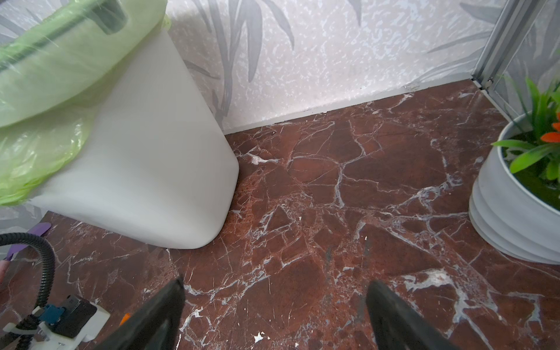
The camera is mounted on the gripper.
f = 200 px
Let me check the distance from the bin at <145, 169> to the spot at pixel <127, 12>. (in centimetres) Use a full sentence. From the bin at <145, 169> to the spot at pixel <127, 12> it is 13.1 cm.
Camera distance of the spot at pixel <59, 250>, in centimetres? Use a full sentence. The distance from the camera to the spot at pixel <59, 250> is 48.0 cm.
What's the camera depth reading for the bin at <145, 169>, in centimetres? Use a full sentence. From where the picture was taken, the bin at <145, 169> is about 21.2 cm away.
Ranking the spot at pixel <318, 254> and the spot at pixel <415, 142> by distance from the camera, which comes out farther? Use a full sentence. Looking at the spot at pixel <318, 254> and the spot at pixel <415, 142>, the one further back is the spot at pixel <415, 142>.
